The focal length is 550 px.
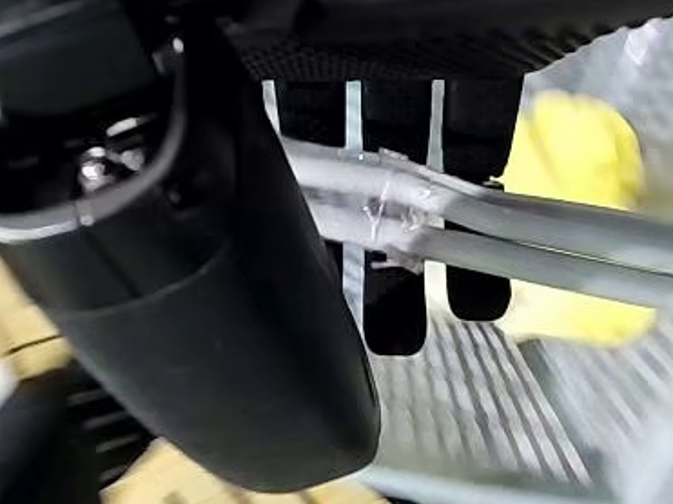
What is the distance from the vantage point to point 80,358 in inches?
2.58

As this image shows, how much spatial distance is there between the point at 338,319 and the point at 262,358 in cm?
1.4

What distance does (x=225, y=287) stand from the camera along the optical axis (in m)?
0.058

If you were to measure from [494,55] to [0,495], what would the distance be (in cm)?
14.1

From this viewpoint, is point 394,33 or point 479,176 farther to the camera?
point 479,176

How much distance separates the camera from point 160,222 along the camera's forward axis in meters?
0.052

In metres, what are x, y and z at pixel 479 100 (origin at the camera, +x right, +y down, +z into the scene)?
(0.030, -0.032, 0.113)

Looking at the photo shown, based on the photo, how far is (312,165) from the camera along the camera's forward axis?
0.334 ft

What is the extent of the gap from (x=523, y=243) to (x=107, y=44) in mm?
81

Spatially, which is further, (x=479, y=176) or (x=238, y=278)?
(x=479, y=176)

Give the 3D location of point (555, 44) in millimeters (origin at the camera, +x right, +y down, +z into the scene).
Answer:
(26, -24, 63)

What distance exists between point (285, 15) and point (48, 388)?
11.9 centimetres

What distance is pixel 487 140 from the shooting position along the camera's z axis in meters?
0.120

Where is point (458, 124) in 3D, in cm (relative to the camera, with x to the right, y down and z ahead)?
(2.7, -2.8, 11.9)

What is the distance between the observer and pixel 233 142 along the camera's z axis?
0.179 feet

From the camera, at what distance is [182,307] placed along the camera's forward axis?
0.058 m

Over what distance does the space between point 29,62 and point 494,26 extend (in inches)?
1.80

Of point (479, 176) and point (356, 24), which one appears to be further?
point (479, 176)

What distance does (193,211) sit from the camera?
0.052m

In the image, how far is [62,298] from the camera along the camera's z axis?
0.056 metres

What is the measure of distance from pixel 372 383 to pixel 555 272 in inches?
1.80
